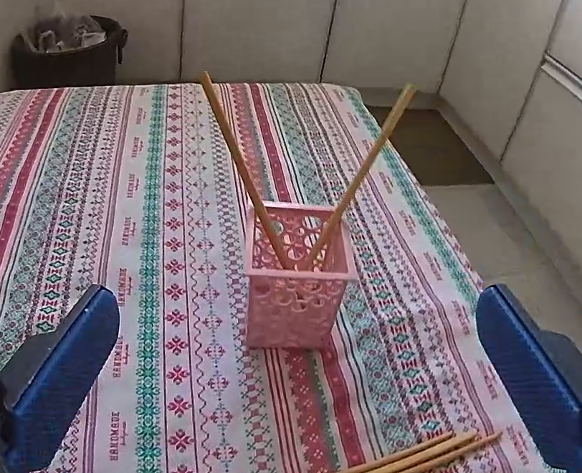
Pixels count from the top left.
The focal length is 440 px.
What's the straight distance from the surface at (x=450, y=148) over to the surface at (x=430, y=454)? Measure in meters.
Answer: 1.072
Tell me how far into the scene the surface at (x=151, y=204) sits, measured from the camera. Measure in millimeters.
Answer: 454
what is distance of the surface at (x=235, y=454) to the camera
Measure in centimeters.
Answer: 29.2
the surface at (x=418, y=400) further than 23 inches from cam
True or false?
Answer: false
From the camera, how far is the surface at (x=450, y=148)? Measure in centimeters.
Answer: 121.6
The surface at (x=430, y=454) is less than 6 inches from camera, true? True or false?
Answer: false
